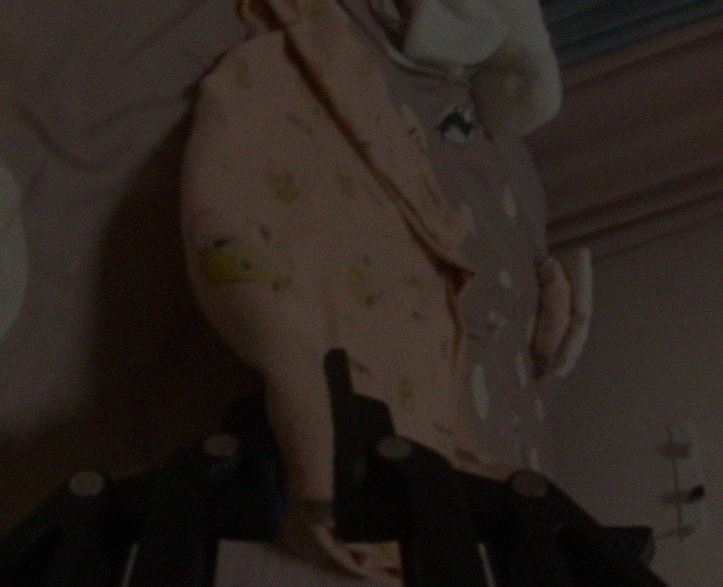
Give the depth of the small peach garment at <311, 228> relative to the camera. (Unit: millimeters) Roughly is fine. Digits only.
237

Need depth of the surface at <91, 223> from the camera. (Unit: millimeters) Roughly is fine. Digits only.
119

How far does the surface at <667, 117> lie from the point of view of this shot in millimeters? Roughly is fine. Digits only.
1220

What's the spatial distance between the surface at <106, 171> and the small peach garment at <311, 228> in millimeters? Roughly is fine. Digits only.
125

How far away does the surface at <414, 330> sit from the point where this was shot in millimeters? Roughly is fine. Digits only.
333

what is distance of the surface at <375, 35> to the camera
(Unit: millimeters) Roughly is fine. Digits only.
496

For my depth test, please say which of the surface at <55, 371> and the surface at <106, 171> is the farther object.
surface at <106, 171>

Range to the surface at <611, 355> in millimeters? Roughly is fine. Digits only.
1407

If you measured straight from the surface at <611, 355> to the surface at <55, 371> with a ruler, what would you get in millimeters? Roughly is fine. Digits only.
1664

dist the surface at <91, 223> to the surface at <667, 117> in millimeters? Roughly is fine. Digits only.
1752

